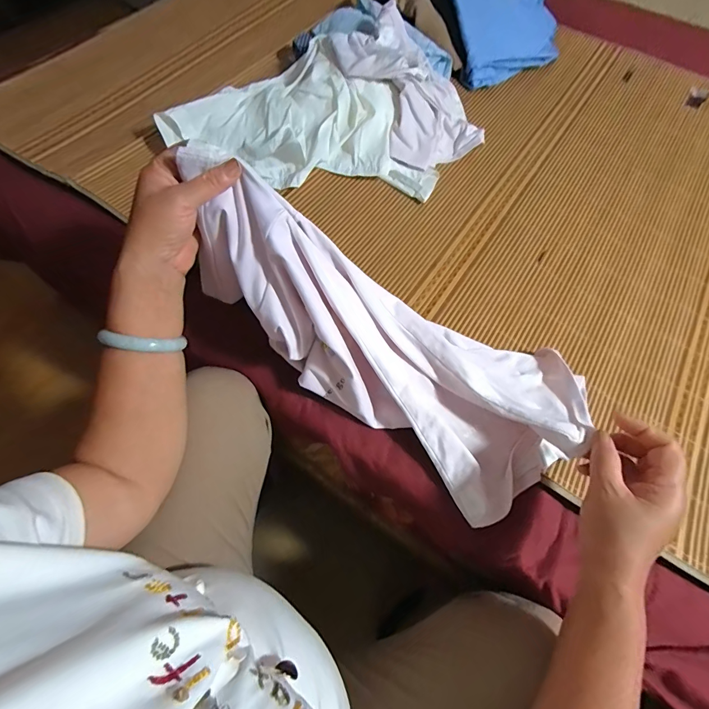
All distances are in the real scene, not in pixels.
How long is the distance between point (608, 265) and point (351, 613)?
2.556 ft

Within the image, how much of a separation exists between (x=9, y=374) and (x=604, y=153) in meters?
1.391

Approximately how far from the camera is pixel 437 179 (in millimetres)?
634

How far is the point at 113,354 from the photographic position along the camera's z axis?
336mm

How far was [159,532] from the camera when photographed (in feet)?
1.352

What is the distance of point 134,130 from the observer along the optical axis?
640mm

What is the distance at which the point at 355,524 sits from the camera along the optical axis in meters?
0.787

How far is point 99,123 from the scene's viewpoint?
0.635m

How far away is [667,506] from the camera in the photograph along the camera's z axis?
0.963ft

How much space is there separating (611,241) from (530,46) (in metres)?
0.458

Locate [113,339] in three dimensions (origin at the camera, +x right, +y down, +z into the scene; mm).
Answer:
(-211, -13, 332)

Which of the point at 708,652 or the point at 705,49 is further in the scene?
the point at 705,49

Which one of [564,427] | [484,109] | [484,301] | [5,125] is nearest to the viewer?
[564,427]

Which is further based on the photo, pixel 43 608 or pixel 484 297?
pixel 484 297

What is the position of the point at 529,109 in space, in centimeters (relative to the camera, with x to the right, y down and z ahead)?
(34.2, -47.9, 74.2)

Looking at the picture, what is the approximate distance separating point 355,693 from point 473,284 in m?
0.507

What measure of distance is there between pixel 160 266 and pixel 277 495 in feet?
1.878

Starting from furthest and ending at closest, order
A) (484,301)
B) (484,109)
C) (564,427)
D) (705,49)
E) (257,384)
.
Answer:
(705,49)
(484,109)
(484,301)
(257,384)
(564,427)

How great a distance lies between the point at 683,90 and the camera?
785mm

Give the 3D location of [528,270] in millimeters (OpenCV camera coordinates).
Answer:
(264, -128, 574)

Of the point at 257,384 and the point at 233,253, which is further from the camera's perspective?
the point at 257,384

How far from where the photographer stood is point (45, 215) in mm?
604

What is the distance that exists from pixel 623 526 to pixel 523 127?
0.708 metres
